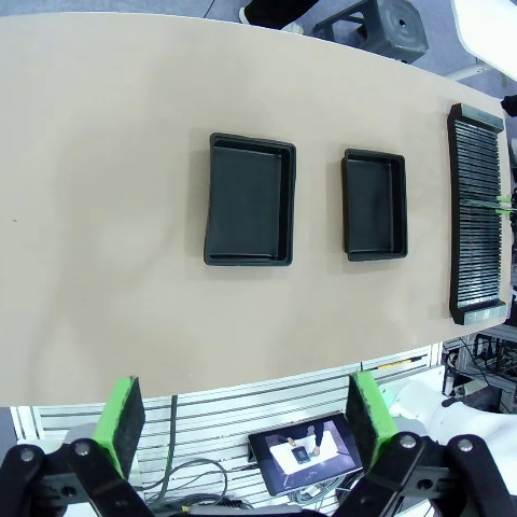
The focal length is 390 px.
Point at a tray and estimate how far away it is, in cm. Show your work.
Position in the image: (252, 169)
Edge pixels: (209, 199), (293, 202)
Span in pixels = √((293 - 209)² + (202 - 199)²) = 84 px
Physical span ≈ 12.9 cm
Distance from the camera = focal length × physical span / span in pixels = 390 × 12.9 / 84 = 59.9 cm
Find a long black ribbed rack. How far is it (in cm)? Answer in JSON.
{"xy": [473, 128], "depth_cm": 74.1}
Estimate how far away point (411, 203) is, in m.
0.710
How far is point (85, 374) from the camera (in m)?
0.524
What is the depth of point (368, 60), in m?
0.651
